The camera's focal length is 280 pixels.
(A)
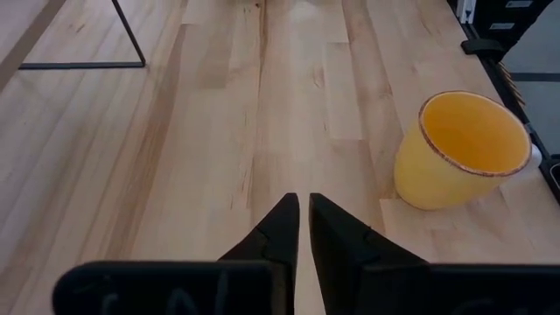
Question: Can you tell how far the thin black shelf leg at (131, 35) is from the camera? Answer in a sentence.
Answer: Relative to the camera, the thin black shelf leg at (131, 35) sits at a depth of 386 millimetres.

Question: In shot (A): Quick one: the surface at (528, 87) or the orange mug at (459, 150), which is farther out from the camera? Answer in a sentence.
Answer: Comparing the surface at (528, 87) and the orange mug at (459, 150), the more distant object is the surface at (528, 87).

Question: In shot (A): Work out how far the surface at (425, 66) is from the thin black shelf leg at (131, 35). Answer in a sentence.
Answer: A string stretched from the surface at (425, 66) to the thin black shelf leg at (131, 35) would measure 429 millimetres.

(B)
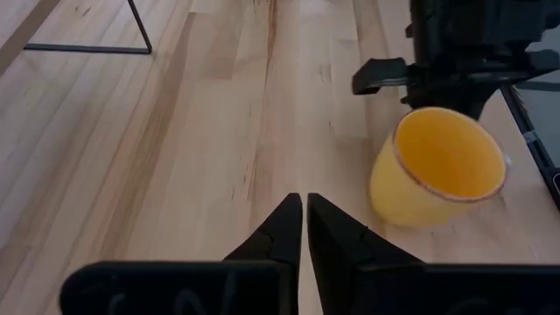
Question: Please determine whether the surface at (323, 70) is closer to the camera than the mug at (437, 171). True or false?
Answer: False.

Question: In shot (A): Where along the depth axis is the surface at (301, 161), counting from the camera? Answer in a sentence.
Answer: The image puts the surface at (301, 161) at a depth of 335 millimetres.

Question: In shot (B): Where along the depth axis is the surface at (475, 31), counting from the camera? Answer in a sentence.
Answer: The surface at (475, 31) appears at a camera distance of 218 millimetres.

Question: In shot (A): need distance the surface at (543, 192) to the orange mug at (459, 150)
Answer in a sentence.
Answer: From the surface at (543, 192) to the orange mug at (459, 150) it is 131 millimetres.

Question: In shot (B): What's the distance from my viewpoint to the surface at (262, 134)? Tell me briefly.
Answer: The surface at (262, 134) is at a depth of 348 millimetres.

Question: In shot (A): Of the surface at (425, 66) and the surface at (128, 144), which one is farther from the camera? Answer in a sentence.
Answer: Given the surface at (128, 144) and the surface at (425, 66), the farther one from the lens is the surface at (425, 66).

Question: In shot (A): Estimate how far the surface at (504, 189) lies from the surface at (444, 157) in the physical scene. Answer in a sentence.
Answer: The surface at (444, 157) and the surface at (504, 189) sit about 169 millimetres from each other.

